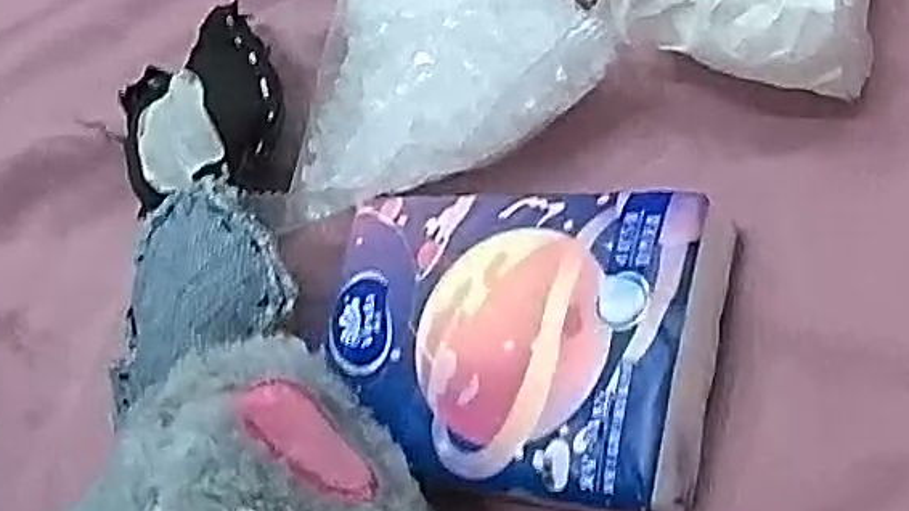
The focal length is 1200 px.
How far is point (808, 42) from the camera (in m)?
0.181
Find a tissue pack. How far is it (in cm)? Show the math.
Location: (529, 343)
Endpoints: (497, 493), (545, 195)
Size in the image = sqrt((545 - 497)^2 + (493 - 195)^2) = 302 px
Actual size ≈ 5.1 cm
Distance = focal length * actual size / size in the image = 1200 * 5.1 / 302 = 20.3 cm
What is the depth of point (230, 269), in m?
0.234
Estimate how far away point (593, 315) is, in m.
0.188
